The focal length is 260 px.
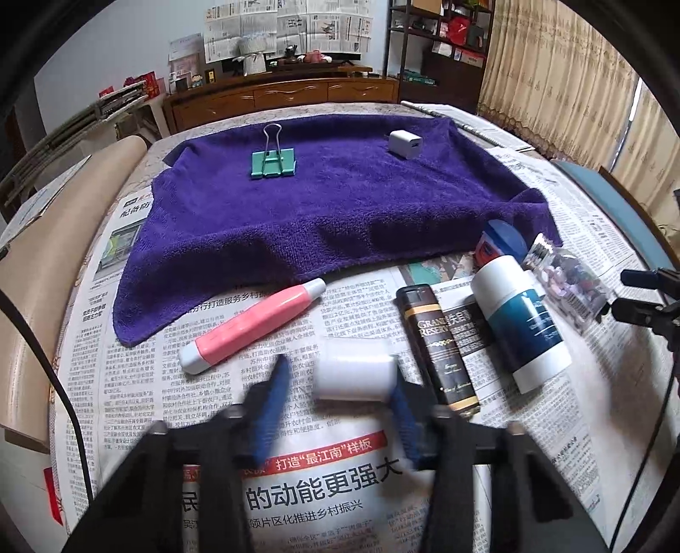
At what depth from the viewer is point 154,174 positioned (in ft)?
0.90

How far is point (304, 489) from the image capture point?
8.5 centimetres

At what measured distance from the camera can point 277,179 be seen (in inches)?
9.00

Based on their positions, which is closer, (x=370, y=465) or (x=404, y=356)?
(x=370, y=465)

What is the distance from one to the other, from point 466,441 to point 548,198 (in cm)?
36.9

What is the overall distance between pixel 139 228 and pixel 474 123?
641mm

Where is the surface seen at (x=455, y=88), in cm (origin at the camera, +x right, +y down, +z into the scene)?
(112.9, -188.0, 190.8)

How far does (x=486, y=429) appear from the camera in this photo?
2.55 inches

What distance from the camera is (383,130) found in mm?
295

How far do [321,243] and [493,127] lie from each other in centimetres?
62.1

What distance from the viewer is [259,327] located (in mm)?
125

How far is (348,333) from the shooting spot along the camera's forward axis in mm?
136

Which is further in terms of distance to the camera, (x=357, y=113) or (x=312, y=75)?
(x=312, y=75)

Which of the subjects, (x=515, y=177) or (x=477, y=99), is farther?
(x=477, y=99)

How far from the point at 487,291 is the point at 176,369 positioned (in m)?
0.18

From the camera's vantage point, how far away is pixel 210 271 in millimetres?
136

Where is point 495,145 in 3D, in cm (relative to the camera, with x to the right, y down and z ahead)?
(28.6, -24.8, 37.9)

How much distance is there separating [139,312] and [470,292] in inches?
8.42

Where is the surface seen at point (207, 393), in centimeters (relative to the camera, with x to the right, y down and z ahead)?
(-6.7, 5.8, 11.1)

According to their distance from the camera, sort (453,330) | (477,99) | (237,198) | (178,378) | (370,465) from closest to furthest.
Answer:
(370,465)
(178,378)
(453,330)
(237,198)
(477,99)

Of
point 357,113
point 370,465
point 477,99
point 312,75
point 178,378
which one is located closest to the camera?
point 370,465

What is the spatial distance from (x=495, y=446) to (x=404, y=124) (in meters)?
0.35

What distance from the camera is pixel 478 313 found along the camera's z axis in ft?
0.48
